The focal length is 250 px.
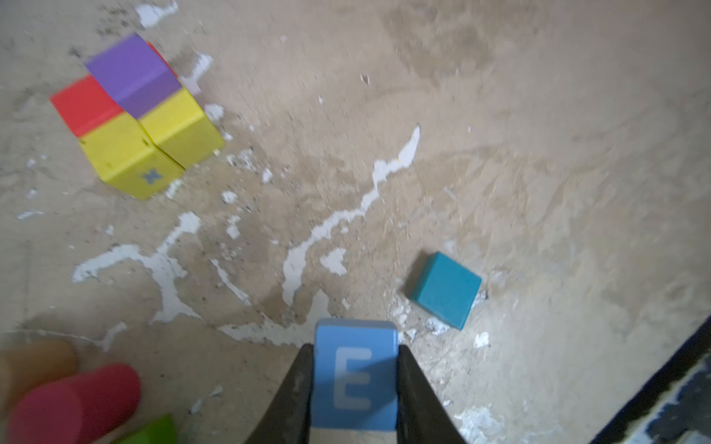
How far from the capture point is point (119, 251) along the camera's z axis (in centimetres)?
14.7

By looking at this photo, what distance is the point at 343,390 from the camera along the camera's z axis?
0.084 meters

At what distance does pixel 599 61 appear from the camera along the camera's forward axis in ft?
0.682

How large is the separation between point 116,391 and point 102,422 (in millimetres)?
11

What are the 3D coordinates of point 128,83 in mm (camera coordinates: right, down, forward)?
(-113, -63, 124)

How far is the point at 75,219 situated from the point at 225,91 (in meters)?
0.117

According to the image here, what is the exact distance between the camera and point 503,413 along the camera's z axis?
0.139m

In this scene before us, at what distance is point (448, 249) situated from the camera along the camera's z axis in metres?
0.160

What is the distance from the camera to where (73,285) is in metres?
0.141

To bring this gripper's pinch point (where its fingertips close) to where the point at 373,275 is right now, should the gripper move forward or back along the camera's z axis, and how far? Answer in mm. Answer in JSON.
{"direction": "forward", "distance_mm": 59}

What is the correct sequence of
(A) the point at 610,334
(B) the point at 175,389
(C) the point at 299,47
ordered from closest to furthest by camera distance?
(B) the point at 175,389 < (A) the point at 610,334 < (C) the point at 299,47

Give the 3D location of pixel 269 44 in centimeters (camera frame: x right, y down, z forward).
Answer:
(-6.5, -12.4, 19.0)

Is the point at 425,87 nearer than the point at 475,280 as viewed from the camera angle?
No

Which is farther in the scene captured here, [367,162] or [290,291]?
[367,162]

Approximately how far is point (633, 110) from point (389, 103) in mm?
196

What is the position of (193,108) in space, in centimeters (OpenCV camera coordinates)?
(-9.0, -5.8, 14.0)

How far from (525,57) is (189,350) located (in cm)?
30.6

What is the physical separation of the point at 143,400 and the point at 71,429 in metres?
0.030

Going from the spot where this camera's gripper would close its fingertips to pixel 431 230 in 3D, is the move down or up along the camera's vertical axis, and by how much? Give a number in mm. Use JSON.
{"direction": "up", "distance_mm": 44}

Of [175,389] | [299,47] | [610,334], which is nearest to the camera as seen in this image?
[175,389]

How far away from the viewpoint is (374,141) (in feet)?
0.575

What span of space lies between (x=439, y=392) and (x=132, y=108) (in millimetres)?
219

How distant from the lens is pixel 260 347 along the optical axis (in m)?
0.139

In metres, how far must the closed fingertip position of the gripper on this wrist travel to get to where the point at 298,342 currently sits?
0.058

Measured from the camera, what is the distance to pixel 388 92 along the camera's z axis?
18.6 cm

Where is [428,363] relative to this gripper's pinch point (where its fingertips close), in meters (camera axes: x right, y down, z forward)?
(0.043, 0.027, 0.049)

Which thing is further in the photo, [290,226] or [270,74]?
[270,74]
